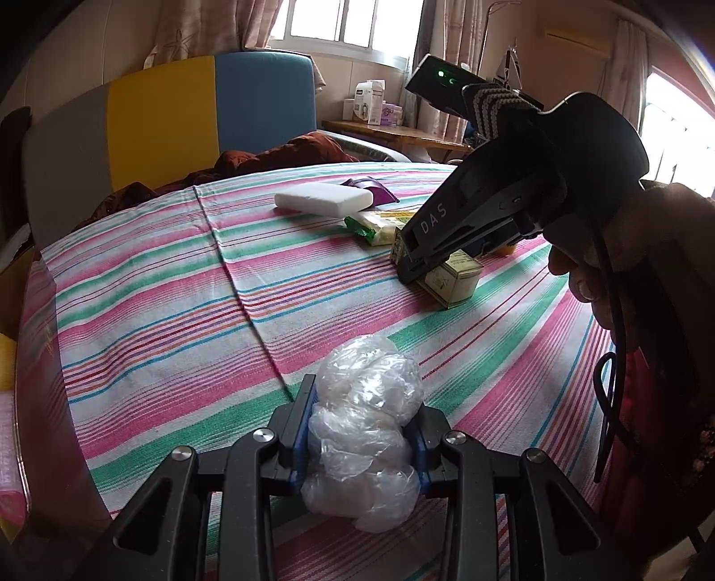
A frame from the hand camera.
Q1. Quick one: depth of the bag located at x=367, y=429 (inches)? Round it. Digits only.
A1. 3

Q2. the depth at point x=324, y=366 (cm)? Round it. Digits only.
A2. 11

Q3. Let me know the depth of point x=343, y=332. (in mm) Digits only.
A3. 158

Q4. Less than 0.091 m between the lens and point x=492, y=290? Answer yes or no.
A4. no

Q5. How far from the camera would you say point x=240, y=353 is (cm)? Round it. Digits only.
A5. 14

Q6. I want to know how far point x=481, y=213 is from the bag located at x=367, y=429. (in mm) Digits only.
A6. 94

